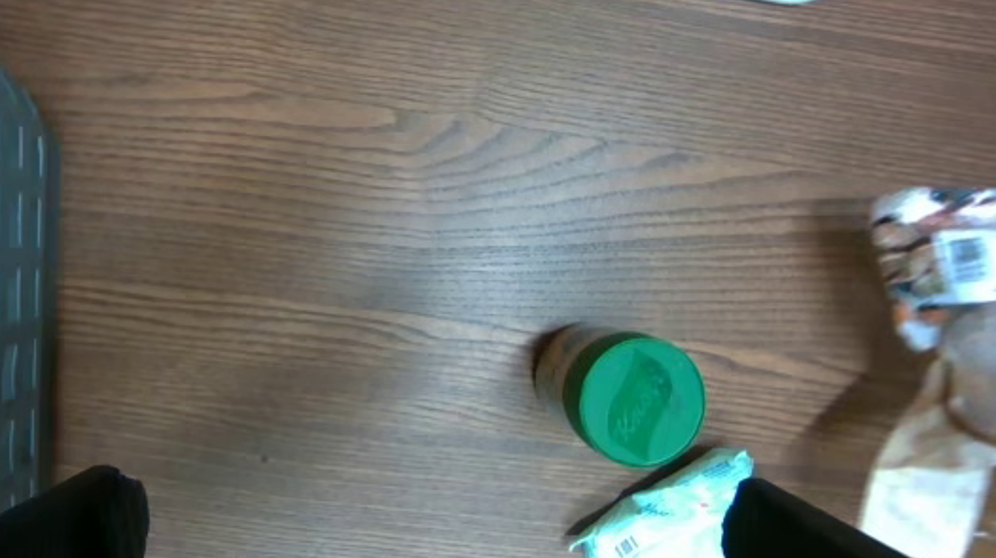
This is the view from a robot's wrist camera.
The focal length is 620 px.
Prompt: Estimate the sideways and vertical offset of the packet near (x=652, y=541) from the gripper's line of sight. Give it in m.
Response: right: 0.134; down: 0.229

